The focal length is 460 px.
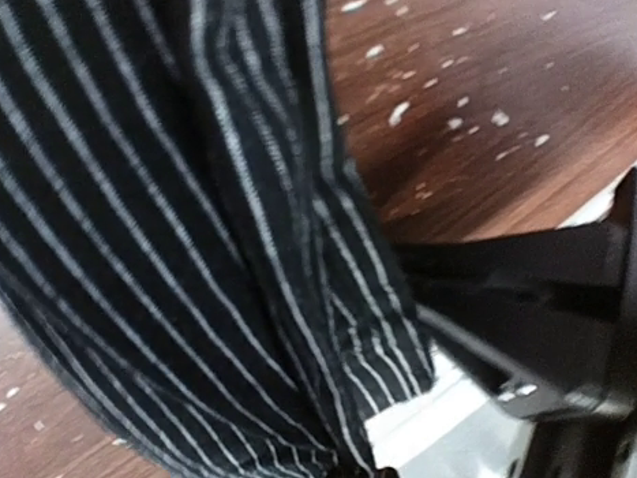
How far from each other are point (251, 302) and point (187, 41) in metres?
0.07

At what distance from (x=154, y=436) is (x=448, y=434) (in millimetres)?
251

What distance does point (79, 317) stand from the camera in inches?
3.92

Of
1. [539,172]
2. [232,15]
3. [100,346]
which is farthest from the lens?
[539,172]

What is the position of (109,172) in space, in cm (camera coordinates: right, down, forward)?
(-4.4, -1.4, 8.9)

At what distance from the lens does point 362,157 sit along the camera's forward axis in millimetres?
129

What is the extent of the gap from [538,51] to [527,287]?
0.287 feet

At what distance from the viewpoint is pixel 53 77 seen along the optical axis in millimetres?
75

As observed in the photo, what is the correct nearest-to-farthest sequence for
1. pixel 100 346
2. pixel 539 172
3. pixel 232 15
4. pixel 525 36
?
pixel 232 15 < pixel 100 346 < pixel 525 36 < pixel 539 172

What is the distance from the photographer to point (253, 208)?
4.06 inches

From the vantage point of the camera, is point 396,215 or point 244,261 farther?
point 396,215

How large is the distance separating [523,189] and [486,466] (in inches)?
16.60

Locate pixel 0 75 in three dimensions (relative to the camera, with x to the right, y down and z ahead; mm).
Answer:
(-61, -31, 70)

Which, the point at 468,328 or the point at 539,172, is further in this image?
the point at 539,172

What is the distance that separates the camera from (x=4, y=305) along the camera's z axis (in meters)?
0.09

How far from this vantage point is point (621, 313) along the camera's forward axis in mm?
91

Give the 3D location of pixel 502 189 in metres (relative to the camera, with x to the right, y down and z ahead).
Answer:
(0.073, -0.020, 0.172)

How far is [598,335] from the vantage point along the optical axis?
0.295 feet

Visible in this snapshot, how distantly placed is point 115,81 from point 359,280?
7.7 centimetres

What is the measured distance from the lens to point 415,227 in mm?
158

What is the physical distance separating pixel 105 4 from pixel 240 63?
30mm

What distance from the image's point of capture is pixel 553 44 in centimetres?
14.0
